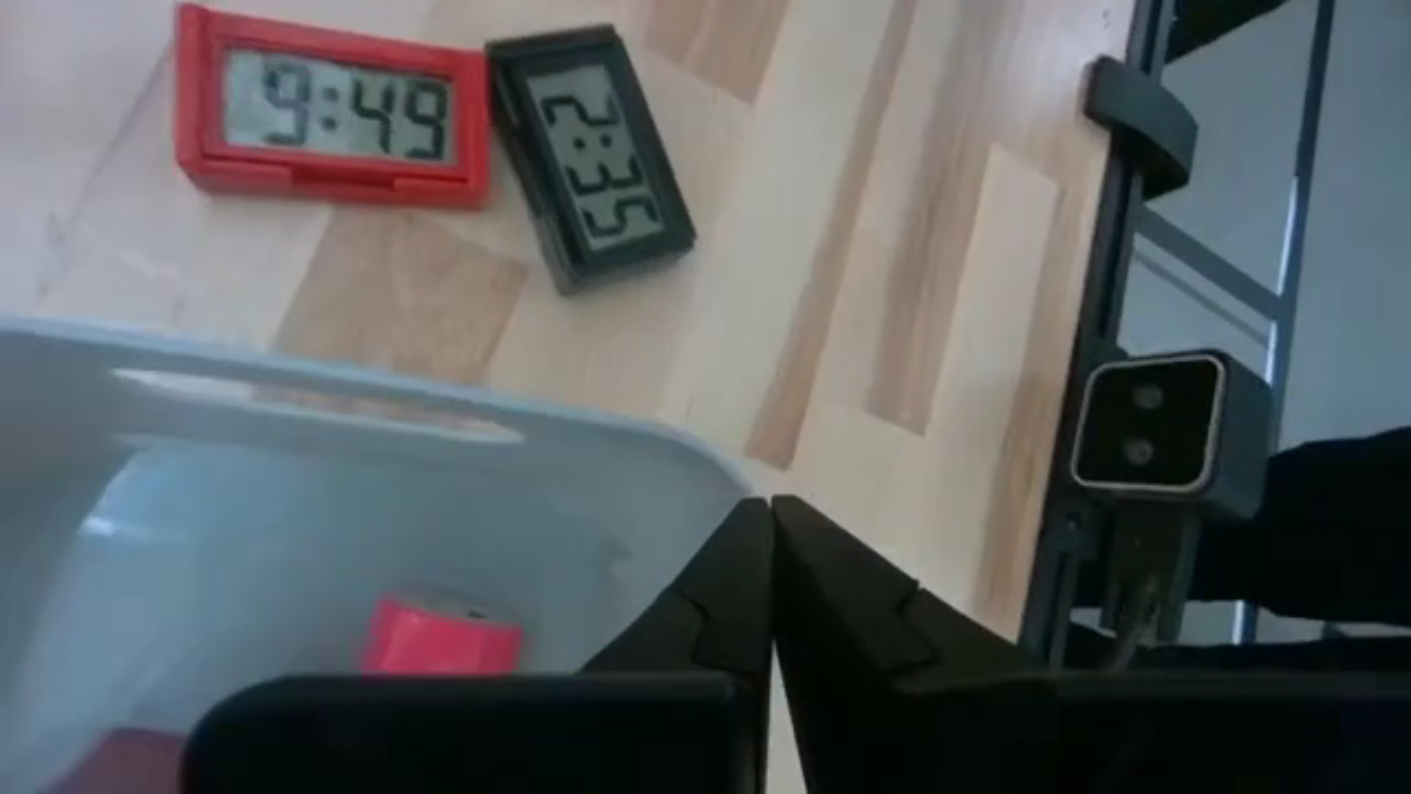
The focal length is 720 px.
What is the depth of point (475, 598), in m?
0.170
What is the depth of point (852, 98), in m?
0.233
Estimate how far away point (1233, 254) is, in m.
1.719
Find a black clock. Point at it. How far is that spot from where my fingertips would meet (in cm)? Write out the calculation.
Where the fingertips would meet: pixel (775, 529), depth ≈ 11.0 cm
Black clock: pixel (589, 188), depth ≈ 18.2 cm
Forward = object depth - fingertip depth = 18.2 - 11.0 = 7.2 cm
Right of the fingertips ≈ -4.1 cm
Down from the fingertips ≈ -7.4 cm
Straight-line distance = sqrt(forward^2 + right^2 + down^2) = sqrt(7.2^2 + (-4.1)^2 + (-7.4)^2) = 11.1 cm
